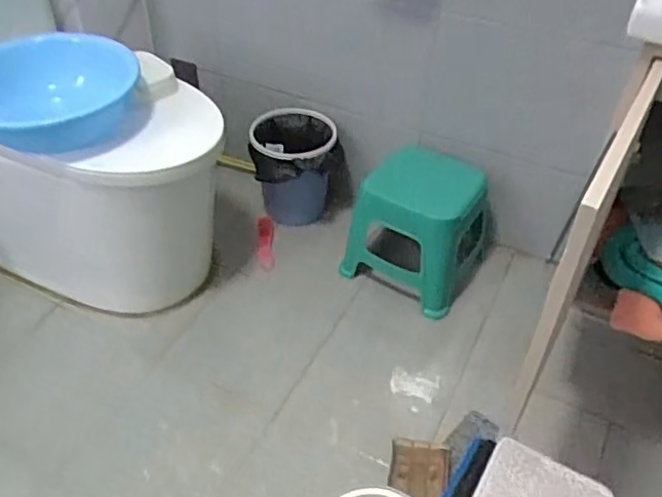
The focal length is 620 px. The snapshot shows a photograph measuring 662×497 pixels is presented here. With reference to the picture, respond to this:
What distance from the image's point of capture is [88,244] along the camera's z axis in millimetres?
1207

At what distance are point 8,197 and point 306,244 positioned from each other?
0.643 m

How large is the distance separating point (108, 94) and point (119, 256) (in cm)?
31.8

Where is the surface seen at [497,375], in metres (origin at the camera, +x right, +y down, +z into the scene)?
(0.319, 0.243, 1.187)

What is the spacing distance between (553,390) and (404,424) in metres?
0.289

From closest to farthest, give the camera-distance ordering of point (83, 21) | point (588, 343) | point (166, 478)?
1. point (166, 478)
2. point (588, 343)
3. point (83, 21)

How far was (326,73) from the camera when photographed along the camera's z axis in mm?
1565

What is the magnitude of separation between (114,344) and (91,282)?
134 mm

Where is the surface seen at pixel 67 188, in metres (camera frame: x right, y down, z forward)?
(-0.476, -0.108, 1.110)

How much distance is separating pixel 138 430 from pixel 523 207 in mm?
924

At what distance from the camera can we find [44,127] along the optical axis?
3.475 feet

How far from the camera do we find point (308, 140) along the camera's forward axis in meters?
1.439

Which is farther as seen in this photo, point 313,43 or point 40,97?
point 313,43

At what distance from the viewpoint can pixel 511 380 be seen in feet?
3.857

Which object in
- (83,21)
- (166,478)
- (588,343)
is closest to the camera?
(166,478)

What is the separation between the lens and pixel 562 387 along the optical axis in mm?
1171

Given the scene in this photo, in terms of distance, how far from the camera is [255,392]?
118.7cm

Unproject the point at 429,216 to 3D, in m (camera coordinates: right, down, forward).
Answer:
(0.198, -0.065, 1.242)

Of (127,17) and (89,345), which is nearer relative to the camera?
(89,345)

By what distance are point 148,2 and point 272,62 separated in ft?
1.062

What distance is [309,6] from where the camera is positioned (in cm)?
137.3

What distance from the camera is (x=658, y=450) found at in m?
1.126
